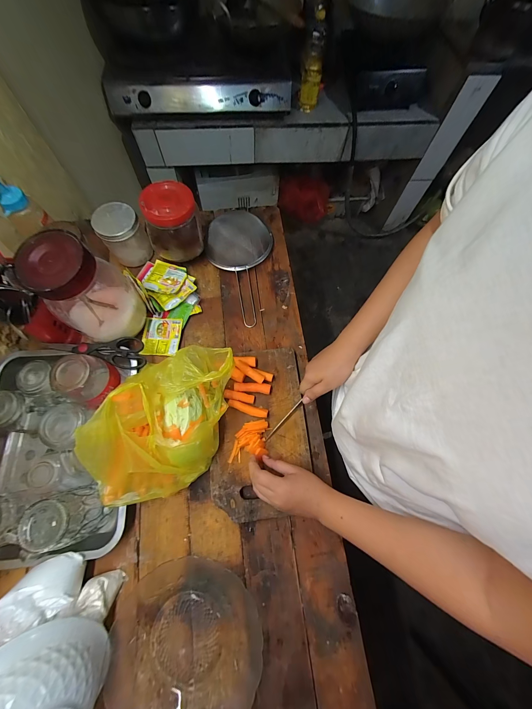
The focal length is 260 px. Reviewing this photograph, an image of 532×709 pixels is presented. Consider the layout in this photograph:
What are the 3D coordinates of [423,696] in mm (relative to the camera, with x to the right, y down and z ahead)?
(502, 1093, 833)

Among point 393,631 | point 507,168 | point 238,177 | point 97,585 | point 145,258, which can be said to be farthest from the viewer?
point 238,177

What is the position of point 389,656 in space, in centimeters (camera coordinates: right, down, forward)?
(42.8, 104.4, 90.0)

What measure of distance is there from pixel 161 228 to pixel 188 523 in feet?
1.821

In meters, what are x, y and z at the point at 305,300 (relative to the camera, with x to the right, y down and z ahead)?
(0.220, -0.304, 1.461)

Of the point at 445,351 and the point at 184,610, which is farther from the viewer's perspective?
the point at 184,610

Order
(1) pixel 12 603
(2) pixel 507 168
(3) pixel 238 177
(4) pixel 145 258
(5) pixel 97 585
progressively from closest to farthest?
(2) pixel 507 168
(1) pixel 12 603
(5) pixel 97 585
(4) pixel 145 258
(3) pixel 238 177

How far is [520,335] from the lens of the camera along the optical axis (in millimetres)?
158

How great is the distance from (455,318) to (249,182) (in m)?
1.554

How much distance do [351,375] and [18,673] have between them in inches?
21.19

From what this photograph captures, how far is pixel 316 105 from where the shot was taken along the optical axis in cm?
114.2

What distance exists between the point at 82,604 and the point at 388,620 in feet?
3.690

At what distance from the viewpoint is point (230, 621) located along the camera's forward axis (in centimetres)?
39.8

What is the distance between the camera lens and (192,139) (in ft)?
3.532

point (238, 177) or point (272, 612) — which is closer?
point (272, 612)

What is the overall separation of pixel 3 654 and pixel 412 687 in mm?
1205

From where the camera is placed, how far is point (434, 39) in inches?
42.46

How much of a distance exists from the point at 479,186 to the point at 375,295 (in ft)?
0.663

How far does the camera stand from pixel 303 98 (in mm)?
1067

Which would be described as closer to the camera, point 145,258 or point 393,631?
point 145,258

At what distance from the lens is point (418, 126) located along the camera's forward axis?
1.147m

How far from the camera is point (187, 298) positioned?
57.5cm

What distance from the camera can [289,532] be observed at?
0.443 m
